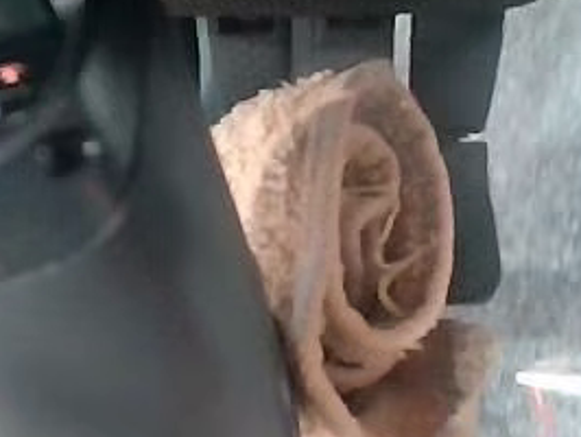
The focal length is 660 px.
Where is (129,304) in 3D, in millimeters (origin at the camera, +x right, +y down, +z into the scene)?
(-17, 9, 68)

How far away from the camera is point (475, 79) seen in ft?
0.411

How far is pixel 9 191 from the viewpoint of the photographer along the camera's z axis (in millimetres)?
58

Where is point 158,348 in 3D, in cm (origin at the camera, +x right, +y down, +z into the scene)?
(-1.5, 1.4, 7.3)

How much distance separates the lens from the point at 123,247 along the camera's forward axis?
0.212 feet

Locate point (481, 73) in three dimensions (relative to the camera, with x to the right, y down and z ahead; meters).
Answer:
(0.036, -0.028, 0.125)

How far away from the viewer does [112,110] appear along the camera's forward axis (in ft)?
0.199

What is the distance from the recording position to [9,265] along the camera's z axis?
6.2cm

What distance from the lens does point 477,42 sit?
0.397 ft

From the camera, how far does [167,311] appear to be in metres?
0.071

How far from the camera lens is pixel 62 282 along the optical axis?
0.210 feet

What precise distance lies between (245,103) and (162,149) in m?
0.047

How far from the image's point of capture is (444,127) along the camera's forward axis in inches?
4.94
